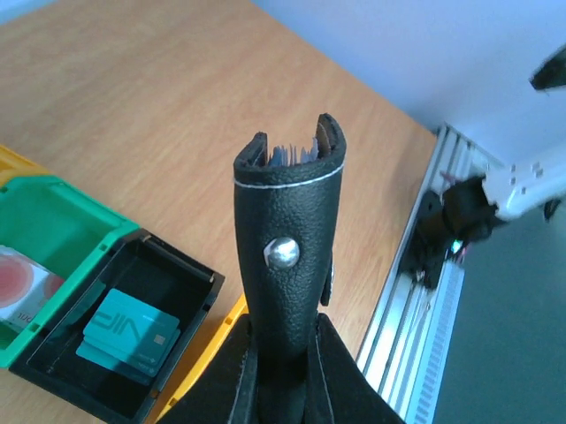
Q1. The spot at pixel (547, 347) is how far from the camera (inches)?
A1. 23.3 in

Q2. The spot at pixel (402, 227) is how far from the camera (inches)?
A2. 23.9 in

Q3. The spot at pixel (138, 299) is how far from the camera (inches)?
A3. 15.9 in

Q4. The spot at pixel (533, 78) is how far from the camera (inches)?
A4. 4.7 in

Q5. The spot at pixel (367, 247) is how far from the camera (inches)?
A5. 22.1 in

Q6. The spot at pixel (320, 252) is how far from the camera (inches)?
A6. 2.7 in

Q7. Depth of the spot at pixel (306, 142) from the viewer (inches)?
A7. 24.3 in

Q8. dist the spot at pixel (320, 252) to the spot at pixel (533, 78) (inches)?
A8. 4.3 in

